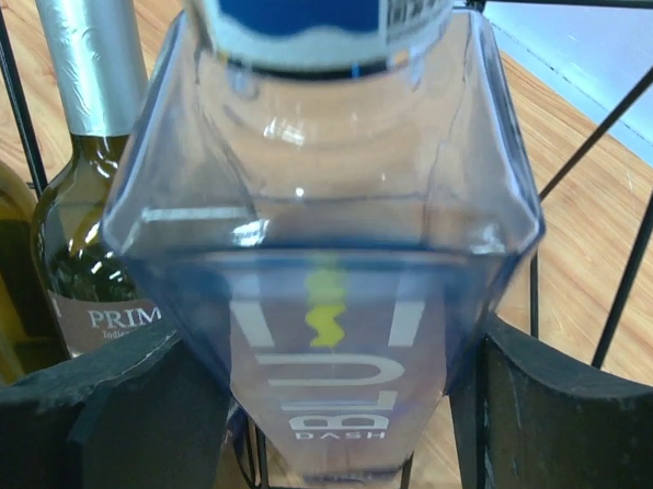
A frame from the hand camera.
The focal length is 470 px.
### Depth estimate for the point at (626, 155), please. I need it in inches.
13.8 in

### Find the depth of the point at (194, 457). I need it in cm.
10.9 cm

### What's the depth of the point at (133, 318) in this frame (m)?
0.174 m

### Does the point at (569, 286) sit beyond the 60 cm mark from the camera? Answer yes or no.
no

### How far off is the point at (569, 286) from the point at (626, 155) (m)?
0.119 m

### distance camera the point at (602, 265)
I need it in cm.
32.9 cm

